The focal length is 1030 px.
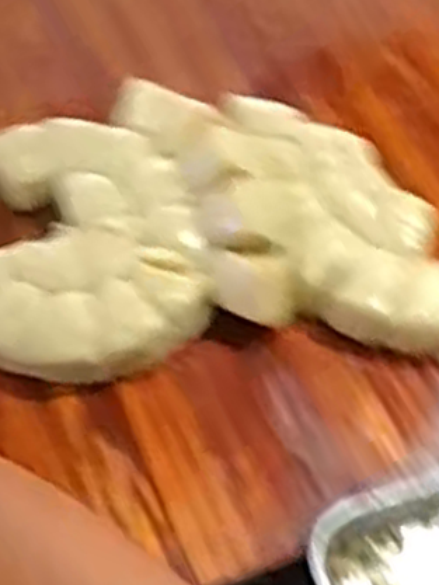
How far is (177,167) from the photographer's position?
801 millimetres

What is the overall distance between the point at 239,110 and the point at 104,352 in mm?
233

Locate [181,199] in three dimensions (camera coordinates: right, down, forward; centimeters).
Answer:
(-2.9, -7.0, 77.0)

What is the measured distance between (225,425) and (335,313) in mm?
116

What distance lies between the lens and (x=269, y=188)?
2.512 feet

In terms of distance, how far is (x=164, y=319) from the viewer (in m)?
0.725

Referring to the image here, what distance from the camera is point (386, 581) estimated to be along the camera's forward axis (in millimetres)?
713

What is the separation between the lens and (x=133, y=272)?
73.2 centimetres

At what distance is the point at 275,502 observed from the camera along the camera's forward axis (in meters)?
0.710

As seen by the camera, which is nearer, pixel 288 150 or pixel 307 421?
pixel 307 421

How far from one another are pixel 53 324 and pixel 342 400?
0.212 meters

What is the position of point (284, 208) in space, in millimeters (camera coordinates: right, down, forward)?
(48, -63, 761)

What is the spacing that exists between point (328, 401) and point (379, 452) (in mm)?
49

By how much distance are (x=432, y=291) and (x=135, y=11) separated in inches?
16.12

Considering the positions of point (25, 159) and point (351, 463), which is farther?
point (25, 159)

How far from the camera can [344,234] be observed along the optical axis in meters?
0.769

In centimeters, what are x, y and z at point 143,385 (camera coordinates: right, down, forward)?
(-5.4, 6.6, 73.8)

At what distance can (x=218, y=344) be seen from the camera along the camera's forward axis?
0.748 meters

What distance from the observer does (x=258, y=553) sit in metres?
0.691

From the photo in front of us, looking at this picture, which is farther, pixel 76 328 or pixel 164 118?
pixel 164 118

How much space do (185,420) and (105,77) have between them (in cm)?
38.3
